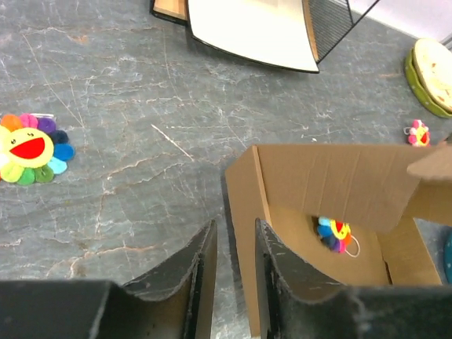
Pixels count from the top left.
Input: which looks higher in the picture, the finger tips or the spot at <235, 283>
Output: The finger tips are higher in the picture.
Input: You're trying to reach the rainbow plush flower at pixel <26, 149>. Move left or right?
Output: Left, judging by the image.
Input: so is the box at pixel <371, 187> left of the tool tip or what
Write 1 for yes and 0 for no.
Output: 0
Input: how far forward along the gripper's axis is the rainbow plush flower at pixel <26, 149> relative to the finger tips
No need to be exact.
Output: Approximately 13 centimetres.
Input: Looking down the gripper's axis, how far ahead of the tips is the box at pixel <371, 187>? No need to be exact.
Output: 6 centimetres ahead.
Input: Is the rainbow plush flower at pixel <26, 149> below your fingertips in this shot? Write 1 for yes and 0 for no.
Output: 0.
